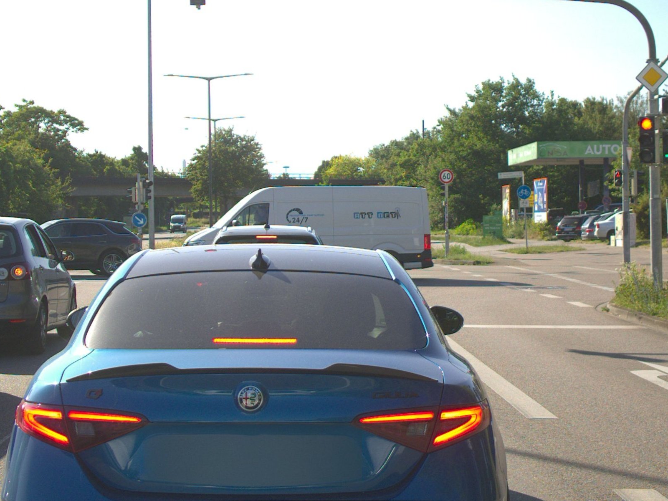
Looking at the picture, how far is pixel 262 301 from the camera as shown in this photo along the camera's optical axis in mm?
5039

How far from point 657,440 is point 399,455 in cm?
608

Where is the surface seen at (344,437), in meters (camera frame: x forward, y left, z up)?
(4.57, -0.03, -0.59)

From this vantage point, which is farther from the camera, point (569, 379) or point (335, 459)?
point (569, 379)

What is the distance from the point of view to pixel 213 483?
4.65 metres

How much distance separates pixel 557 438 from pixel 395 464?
5.82 meters

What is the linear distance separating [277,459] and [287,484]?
9 centimetres

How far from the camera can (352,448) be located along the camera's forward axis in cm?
466

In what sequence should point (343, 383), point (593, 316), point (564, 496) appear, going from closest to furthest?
point (343, 383)
point (564, 496)
point (593, 316)

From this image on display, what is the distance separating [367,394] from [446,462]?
1.17 ft

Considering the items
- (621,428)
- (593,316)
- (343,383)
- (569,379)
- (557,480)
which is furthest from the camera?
(593,316)

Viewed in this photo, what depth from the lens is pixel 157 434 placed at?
4561mm

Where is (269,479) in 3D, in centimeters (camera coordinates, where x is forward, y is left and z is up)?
(462, 21, -73)

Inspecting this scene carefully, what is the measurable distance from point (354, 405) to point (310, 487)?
30 cm

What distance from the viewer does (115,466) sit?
461cm

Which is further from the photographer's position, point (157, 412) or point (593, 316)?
point (593, 316)

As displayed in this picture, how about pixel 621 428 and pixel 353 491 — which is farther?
pixel 621 428

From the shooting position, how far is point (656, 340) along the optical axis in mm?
19258

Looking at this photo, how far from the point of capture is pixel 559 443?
1009 cm

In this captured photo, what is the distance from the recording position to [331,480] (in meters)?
4.61

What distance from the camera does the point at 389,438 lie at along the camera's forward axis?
463 cm

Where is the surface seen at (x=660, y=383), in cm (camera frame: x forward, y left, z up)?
(1401, -319, -129)

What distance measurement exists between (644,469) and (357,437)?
192 inches
